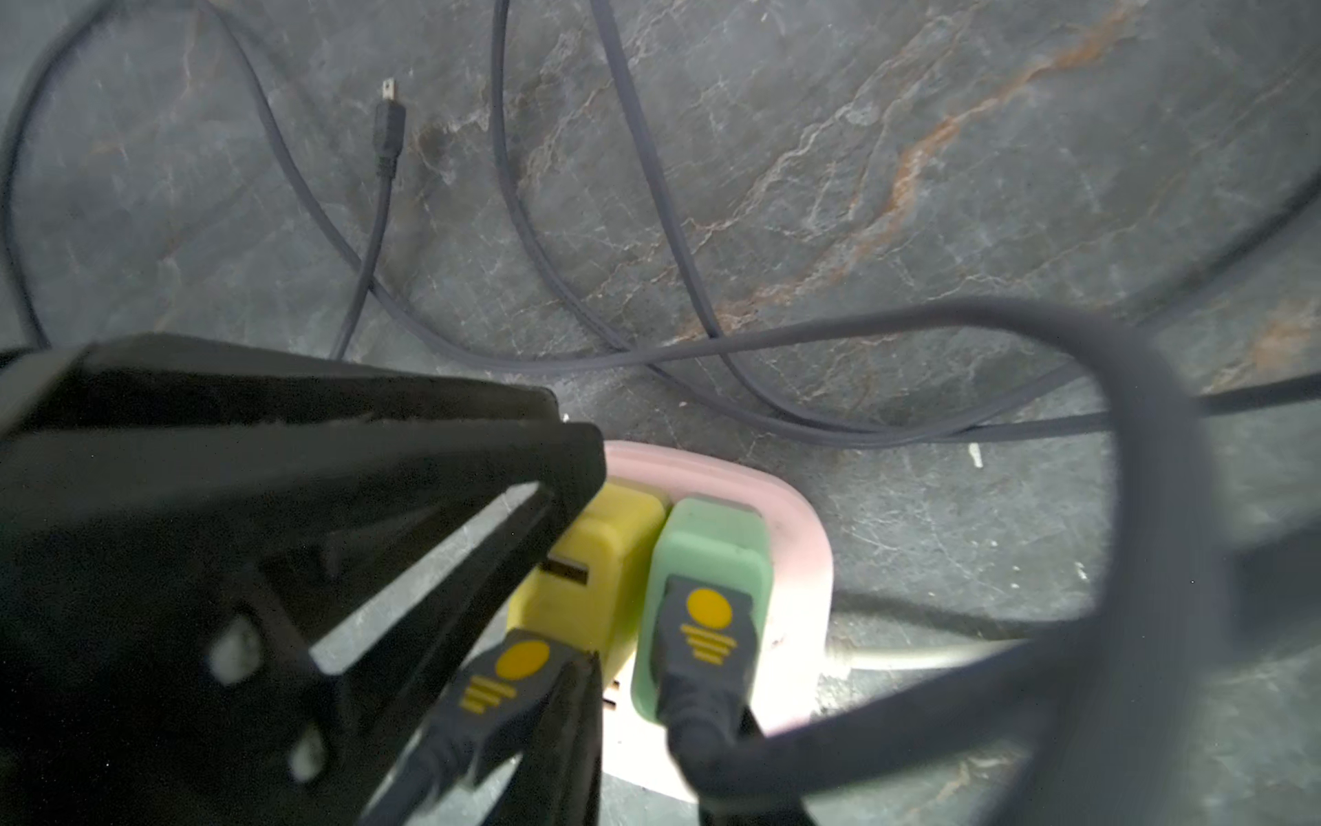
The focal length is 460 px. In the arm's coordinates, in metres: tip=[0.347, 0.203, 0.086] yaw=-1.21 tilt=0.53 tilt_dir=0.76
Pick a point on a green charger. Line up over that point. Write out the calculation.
Green charger: at (713, 546)
Spot straight below the gripper: (696, 562)
Offset right in the picture: about 0.011 m
Offset up in the picture: about 0.025 m
Picture right, in the arm's axes = (cos(yaw), sin(yaw)) = (cos(-1.21), sin(-1.21)) = (0.353, -0.936)
Picture up, in the arm's axes = (-sin(yaw), cos(yaw)) = (0.936, 0.353)
Move = offset right * picture right + offset up * picture up = 0.011 * (0.353, -0.936) + 0.025 * (0.936, 0.353) = (0.027, -0.001) m
Target = tip + move = (0.347, 0.203) + (0.027, -0.001) = (0.374, 0.202) m
Length of the move = sqrt(0.027^2 + (-0.001)^2) = 0.027 m
Lined up before moving (within 0.02 m)? 0.027 >= 0.02, so no
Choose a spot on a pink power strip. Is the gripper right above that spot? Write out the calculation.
Pink power strip: at (685, 474)
Spot straight below the gripper: (696, 562)
Offset right in the picture: about 0.000 m
Offset up in the picture: about 0.033 m
Picture right, in the arm's axes = (cos(yaw), sin(yaw)) = (cos(-1.21), sin(-1.21)) = (0.353, -0.936)
Picture up, in the arm's axes = (-sin(yaw), cos(yaw)) = (0.936, 0.353)
Move = offset right * picture right + offset up * picture up = 0.000 * (0.353, -0.936) + 0.033 * (0.936, 0.353) = (0.031, 0.012) m
Target = tip + move = (0.347, 0.203) + (0.031, 0.012) = (0.378, 0.215) m
Length of the move = sqrt(0.031^2 + 0.012^2) = 0.033 m
Lined up (within 0.02 m)? 0.033 >= 0.02, so no
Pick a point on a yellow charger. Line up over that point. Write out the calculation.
Yellow charger: at (580, 600)
Spot straight below the gripper: (696, 562)
Offset right in the picture: about -0.017 m
Offset up in the picture: about 0.013 m, ignoring height (the point only appears below the landing spot because of the viewpoint)
Picture right, in the arm's axes = (cos(yaw), sin(yaw)) = (cos(-1.21), sin(-1.21)) = (0.353, -0.936)
Picture up, in the arm's axes = (-sin(yaw), cos(yaw)) = (0.936, 0.353)
Move = offset right * picture right + offset up * picture up = -0.017 * (0.353, -0.936) + 0.013 * (0.936, 0.353) = (0.006, 0.021) m
Target = tip + move = (0.347, 0.203) + (0.006, 0.021) = (0.353, 0.224) m
Length of the move = sqrt(0.006^2 + 0.021^2) = 0.022 m
Lined up before moving (within 0.02 m)? 0.022 >= 0.02, so no
